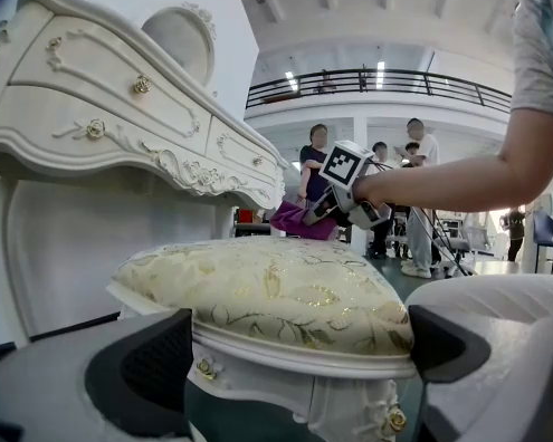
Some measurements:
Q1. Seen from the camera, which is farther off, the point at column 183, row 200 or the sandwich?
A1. I don't see a sandwich.

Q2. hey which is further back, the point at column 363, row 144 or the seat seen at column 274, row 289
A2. The more distant is the point at column 363, row 144.

